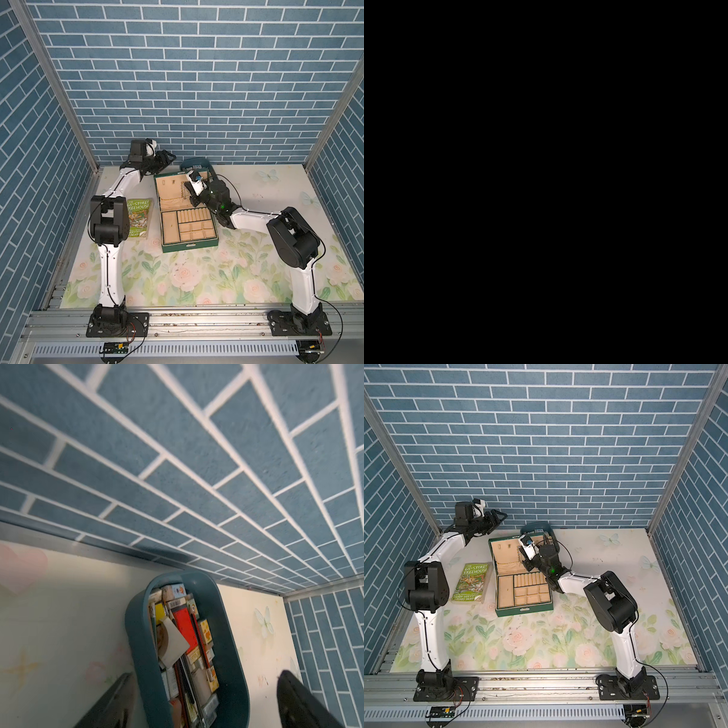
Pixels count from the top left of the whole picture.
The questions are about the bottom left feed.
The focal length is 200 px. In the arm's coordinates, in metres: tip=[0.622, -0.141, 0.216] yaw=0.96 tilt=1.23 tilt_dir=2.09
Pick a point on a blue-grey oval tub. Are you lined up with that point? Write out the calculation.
Blue-grey oval tub: at (142, 648)
Where the gripper would land if lowered vertically: (53, 685)
Error right in the picture ≈ 0.069 m
Error up in the picture ≈ 0.036 m
Picture right, in the arm's axes = (cos(yaw), sin(yaw)) = (cos(0.96), sin(0.96)) = (0.574, 0.819)
Picture up, in the arm's axes = (-sin(yaw), cos(yaw)) = (-0.819, 0.574)
Move = error right · picture right + error up · picture up = 0.069 · (0.574, 0.819) + 0.036 · (-0.819, 0.574) = (0.010, 0.077) m
New position = tip + move = (0.622, -0.141) + (0.010, 0.077) = (0.632, -0.064) m
Length of the move = √(0.010² + 0.077²) = 0.078 m
Lined up (within 0.02 m)? 0.078 ≥ 0.02, so no
